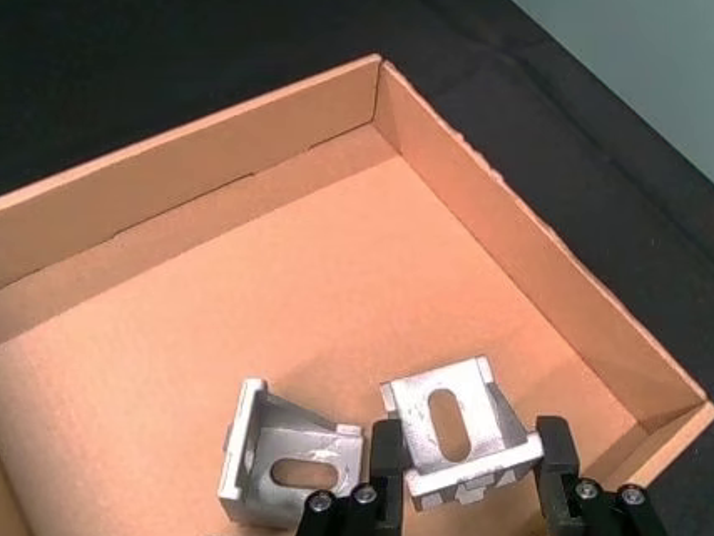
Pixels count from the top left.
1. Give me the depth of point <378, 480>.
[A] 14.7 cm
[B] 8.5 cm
A
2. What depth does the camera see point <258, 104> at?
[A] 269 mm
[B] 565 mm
A
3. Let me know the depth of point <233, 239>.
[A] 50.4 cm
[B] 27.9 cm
B
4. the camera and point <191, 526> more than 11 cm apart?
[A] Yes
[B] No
A
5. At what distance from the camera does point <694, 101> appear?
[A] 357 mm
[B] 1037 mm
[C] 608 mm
C
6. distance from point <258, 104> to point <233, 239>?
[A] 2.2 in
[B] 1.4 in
A
